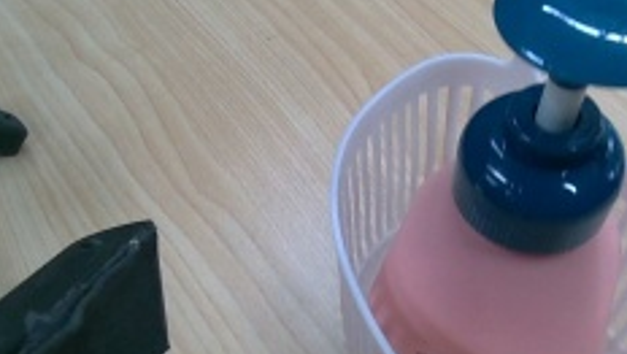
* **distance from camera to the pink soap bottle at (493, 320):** 14.4cm
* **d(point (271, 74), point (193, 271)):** 12.8cm
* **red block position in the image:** not in the image
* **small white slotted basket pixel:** (398, 171)
